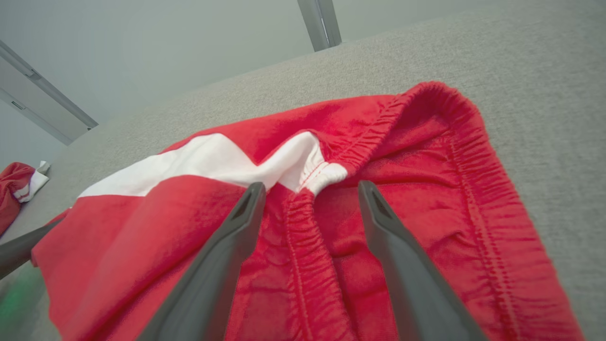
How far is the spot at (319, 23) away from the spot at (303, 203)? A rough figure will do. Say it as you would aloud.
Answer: five hundred fifty-four millimetres
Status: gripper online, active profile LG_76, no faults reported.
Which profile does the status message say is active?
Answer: The active profile is LG_76.
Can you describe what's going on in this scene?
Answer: A gripper is positioned over a rumpled piece of red and white fabric lying on a grey speckled surface. More red fabric is partly visible at the left edge, and a pale, plain background lies beyond the surface.
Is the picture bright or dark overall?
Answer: Bright
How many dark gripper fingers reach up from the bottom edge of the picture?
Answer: Two dark gripper fingers reach up from the bottom edge.
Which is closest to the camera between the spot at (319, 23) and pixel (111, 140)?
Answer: pixel (111, 140)
